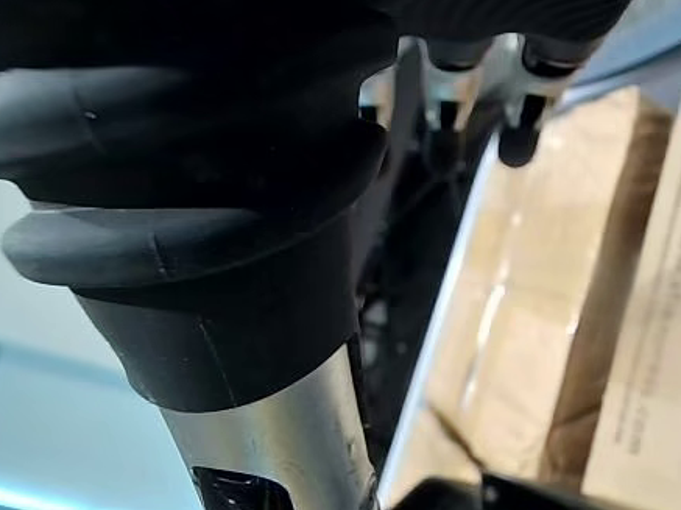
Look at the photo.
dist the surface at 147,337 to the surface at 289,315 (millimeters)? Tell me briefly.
I'd say 19 mm.
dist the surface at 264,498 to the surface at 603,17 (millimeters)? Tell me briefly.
I'd say 111 mm.
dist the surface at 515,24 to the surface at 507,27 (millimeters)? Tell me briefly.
I'd say 2 mm.
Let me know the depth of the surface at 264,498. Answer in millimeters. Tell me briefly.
Its depth is about 82 mm.
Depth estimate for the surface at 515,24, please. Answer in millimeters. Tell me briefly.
That's 92 mm.
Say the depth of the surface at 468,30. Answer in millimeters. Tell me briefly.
Close to 97 mm.
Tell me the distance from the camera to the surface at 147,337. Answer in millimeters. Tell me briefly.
Somewhere near 68 mm.
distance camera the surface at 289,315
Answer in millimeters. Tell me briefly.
Close to 69 mm.
